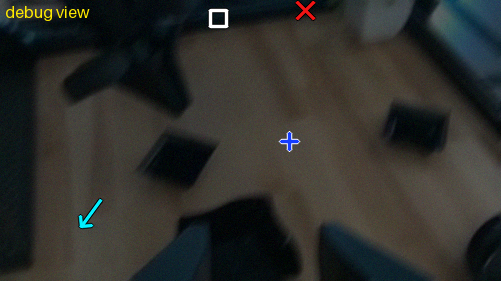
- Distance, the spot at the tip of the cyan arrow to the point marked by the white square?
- My estimate is 357 millimeters.
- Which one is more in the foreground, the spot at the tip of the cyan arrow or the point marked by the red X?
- The nearer one is the spot at the tip of the cyan arrow.
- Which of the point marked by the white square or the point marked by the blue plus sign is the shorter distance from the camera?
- Pretty sure it's the point marked by the blue plus sign.
